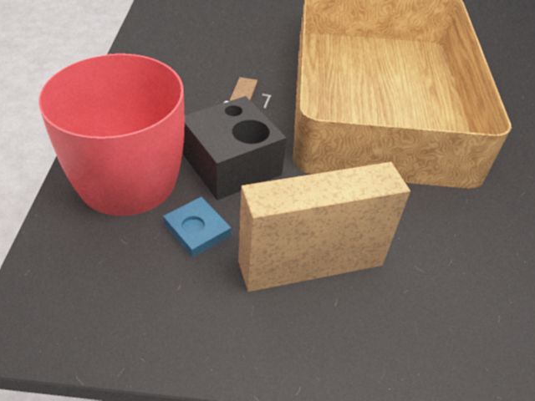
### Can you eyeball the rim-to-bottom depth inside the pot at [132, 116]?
14.3 cm

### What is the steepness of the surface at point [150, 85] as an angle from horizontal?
87 degrees

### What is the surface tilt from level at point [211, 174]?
90 degrees

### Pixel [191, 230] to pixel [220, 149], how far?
11.2 cm

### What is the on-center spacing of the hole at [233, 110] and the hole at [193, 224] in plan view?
17.3 cm

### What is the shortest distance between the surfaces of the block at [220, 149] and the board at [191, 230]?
2.1 cm

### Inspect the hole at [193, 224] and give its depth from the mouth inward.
0.7 cm

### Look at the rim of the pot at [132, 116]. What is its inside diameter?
16.6 cm

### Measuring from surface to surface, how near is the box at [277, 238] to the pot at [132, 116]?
12.4 cm

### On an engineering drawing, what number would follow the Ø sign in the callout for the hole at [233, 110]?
2.5 cm

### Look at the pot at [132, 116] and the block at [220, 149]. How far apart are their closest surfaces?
0.9 cm

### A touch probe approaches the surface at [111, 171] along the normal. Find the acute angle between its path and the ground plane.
4 degrees

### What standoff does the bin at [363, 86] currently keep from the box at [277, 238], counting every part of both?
10.9 cm

